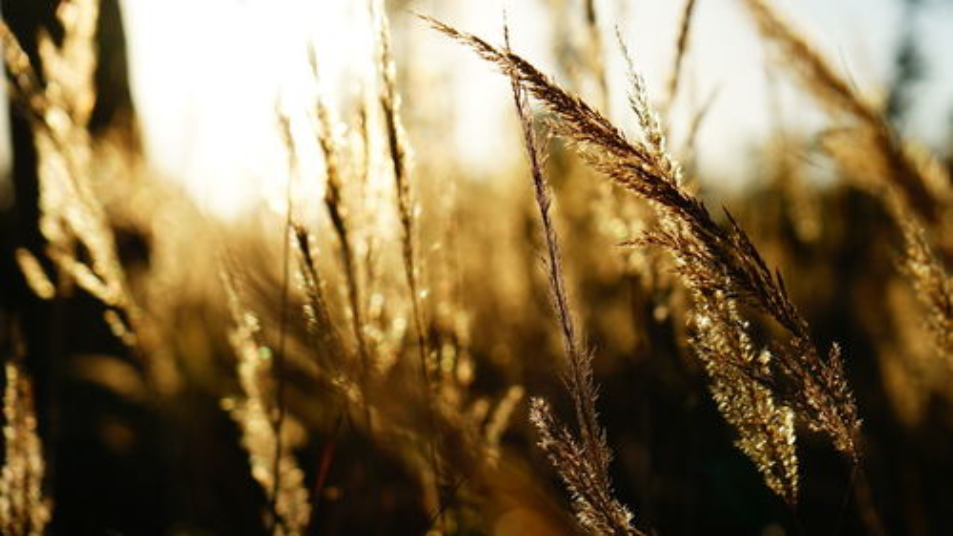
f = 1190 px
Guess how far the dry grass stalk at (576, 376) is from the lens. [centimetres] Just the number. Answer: 44.0
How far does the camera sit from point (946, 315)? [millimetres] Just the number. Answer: 504
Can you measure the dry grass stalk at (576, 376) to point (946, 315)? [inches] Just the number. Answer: 6.9
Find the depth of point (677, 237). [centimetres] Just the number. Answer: 43.6
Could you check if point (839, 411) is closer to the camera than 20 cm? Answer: no
